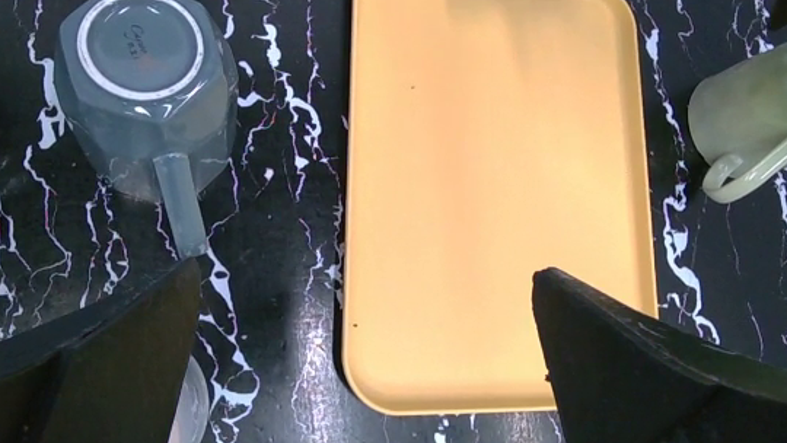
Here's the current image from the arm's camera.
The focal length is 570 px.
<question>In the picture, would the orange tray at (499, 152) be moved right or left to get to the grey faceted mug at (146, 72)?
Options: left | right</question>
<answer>left</answer>
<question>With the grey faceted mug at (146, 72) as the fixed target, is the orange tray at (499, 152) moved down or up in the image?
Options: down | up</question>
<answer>up</answer>
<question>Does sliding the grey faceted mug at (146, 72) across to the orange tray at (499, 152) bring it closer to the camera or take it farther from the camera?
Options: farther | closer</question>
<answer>farther</answer>
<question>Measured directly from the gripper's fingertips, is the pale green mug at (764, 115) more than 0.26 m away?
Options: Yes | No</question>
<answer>Yes</answer>
